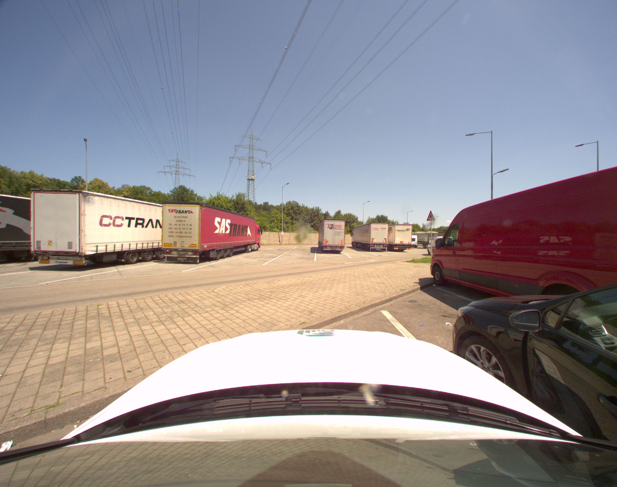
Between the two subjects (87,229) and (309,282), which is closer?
(309,282)

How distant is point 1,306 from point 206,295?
184 inches

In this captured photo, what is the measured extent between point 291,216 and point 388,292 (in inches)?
1989

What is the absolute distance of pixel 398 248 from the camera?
3299 cm

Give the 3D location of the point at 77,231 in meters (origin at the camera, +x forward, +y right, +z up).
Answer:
(11.33, -11.53, 0.54)

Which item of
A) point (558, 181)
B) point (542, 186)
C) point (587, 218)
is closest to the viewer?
point (587, 218)

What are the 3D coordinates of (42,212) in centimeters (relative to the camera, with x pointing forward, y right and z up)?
(1141, -1337, 144)

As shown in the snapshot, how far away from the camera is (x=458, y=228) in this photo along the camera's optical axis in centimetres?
674

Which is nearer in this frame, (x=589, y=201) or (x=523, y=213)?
(x=589, y=201)

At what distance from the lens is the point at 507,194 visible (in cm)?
505

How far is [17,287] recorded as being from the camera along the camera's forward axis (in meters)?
8.25

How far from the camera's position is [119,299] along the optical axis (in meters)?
5.49

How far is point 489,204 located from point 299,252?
76.0ft

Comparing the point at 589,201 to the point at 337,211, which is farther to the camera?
the point at 337,211

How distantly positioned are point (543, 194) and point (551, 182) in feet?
0.80

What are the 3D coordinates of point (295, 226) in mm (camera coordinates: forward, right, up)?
(54521, -4196, 3670)

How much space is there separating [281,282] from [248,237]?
61.1 ft

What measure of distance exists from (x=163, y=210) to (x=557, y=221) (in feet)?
67.5

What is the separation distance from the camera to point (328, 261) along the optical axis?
17.9 m

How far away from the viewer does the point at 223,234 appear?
1881 cm

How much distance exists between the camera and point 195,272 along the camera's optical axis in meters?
12.2

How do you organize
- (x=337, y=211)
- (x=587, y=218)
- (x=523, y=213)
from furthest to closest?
(x=337, y=211) → (x=523, y=213) → (x=587, y=218)

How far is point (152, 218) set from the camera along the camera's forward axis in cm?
1624
